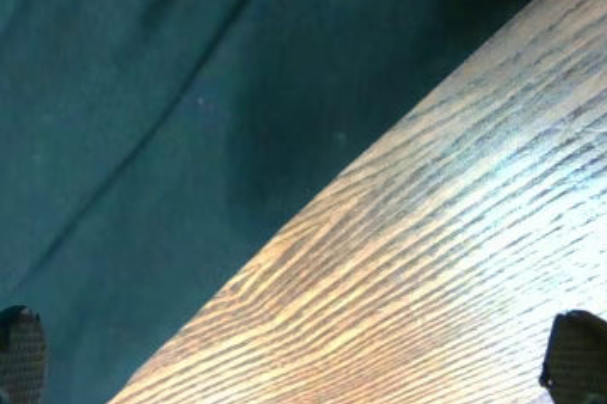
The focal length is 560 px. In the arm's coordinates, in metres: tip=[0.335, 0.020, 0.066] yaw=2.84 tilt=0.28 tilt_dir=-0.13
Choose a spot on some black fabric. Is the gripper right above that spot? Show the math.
Black fabric: pixel (101, 29)
Spot straight below the gripper: (368, 143)
Offset right in the picture: about -0.083 m
Offset up in the picture: about 0.025 m
Picture right, in the arm's axes = (cos(yaw), sin(yaw)) = (cos(2.84), sin(2.84)) = (-0.955, 0.297)
Picture up, in the arm's axes = (-sin(yaw), cos(yaw)) = (-0.297, -0.955)
Move = offset right * picture right + offset up * picture up = -0.083 * (-0.955, 0.297) + 0.025 * (-0.297, -0.955) = (0.072, -0.049) m
New position = tip + move = (0.335, 0.020) + (0.072, -0.049) = (0.407, -0.029) m
Length of the move = sqrt(0.072^2 + (-0.049)^2) = 0.087 m
Lined up (within 0.02 m)? 0.087 >= 0.02, so no
